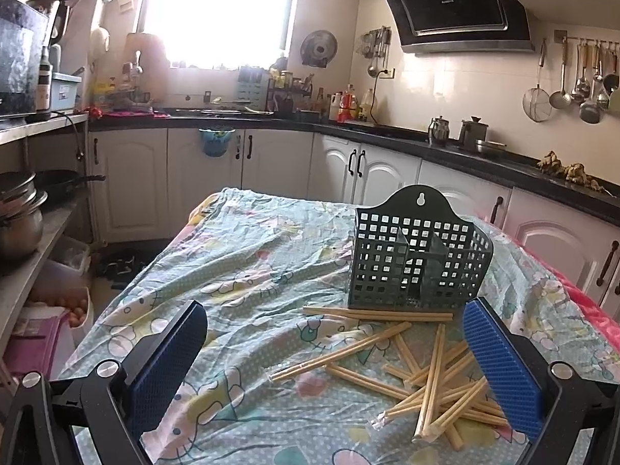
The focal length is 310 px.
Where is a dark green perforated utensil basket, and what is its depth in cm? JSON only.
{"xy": [419, 259], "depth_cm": 36.7}
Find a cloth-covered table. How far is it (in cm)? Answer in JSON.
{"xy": [254, 262], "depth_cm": 48.7}
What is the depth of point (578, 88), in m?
0.951
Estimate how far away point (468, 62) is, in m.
1.457
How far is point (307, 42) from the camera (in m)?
2.082
